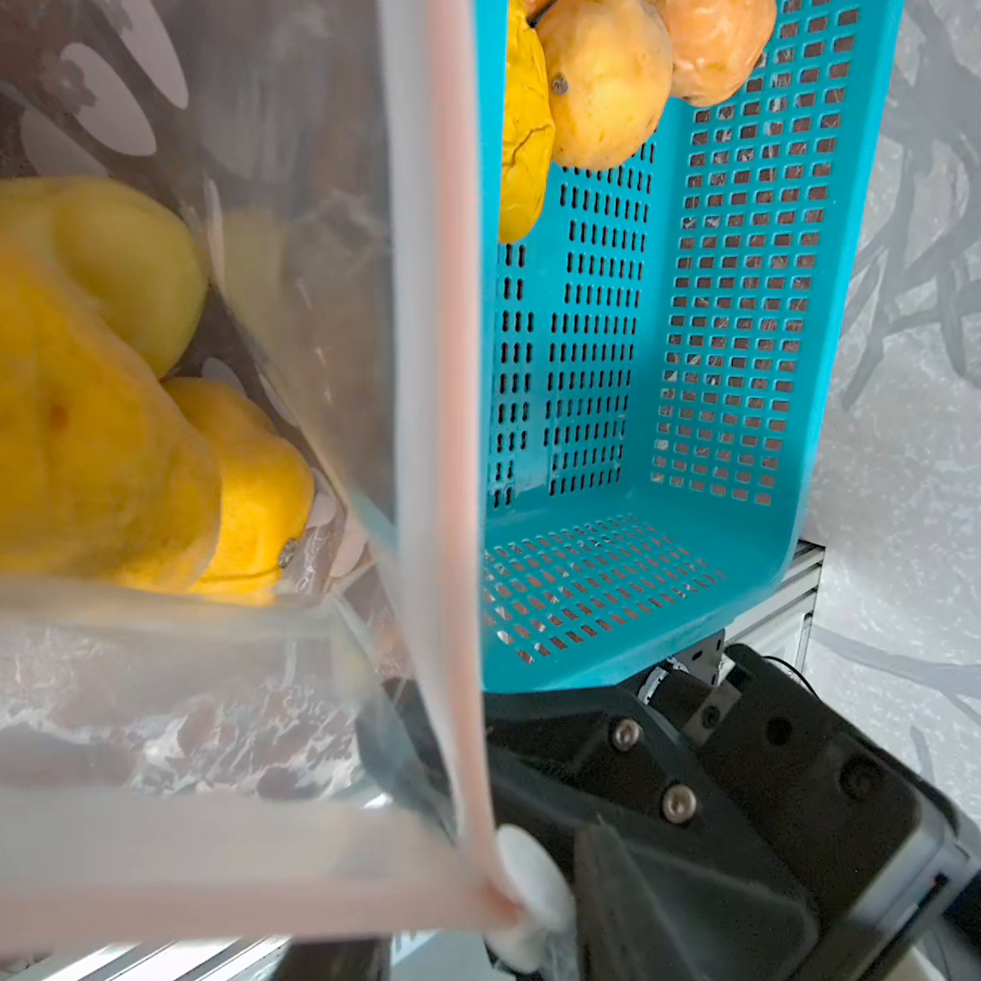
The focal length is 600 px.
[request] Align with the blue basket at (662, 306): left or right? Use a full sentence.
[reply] Relative to the end effector, the blue basket at (662, 306) falls on the right.
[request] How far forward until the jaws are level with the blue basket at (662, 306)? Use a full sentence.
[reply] Counting only the direction the gripper points, the blue basket at (662, 306) is ahead of the jaw tips by 0.337 metres.
